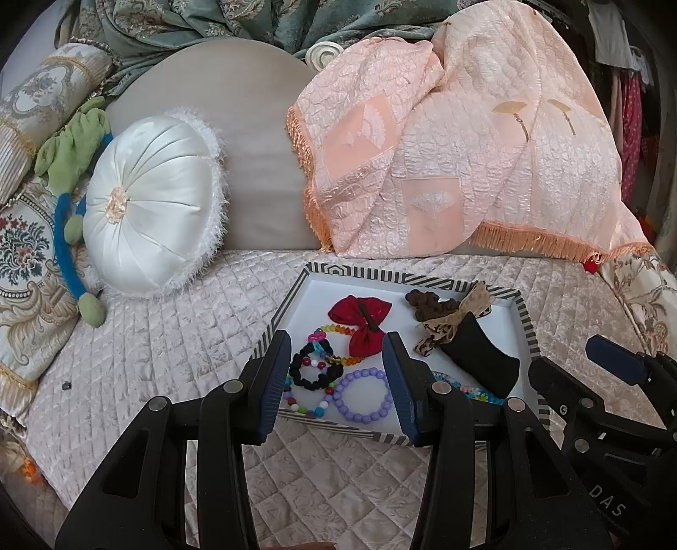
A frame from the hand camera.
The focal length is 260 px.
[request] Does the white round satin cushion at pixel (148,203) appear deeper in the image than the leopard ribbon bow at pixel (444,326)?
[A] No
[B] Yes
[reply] [B] Yes
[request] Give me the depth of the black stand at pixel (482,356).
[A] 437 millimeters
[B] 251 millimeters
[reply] [B] 251 millimeters
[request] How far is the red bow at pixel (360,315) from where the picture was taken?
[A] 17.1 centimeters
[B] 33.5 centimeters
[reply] [B] 33.5 centimeters
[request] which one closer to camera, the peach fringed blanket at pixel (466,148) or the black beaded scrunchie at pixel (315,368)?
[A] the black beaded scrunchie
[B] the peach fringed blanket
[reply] [A] the black beaded scrunchie
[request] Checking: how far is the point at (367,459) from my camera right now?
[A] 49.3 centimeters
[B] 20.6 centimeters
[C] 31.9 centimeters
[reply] [B] 20.6 centimeters
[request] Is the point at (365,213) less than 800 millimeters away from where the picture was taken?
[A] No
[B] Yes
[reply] [B] Yes
